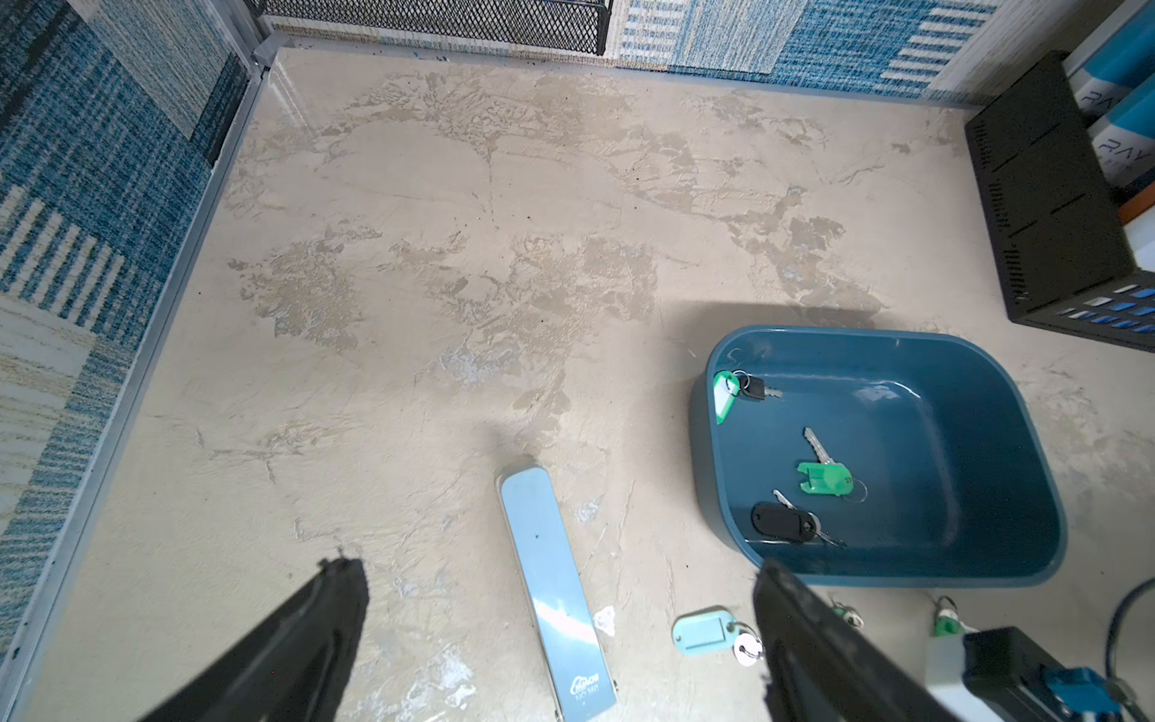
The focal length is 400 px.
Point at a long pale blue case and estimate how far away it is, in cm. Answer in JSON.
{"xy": [583, 685], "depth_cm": 23.2}
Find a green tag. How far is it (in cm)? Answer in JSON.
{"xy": [728, 387], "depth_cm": 34.4}
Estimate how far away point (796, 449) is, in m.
0.341
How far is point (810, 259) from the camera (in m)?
0.409
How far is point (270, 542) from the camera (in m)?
0.293
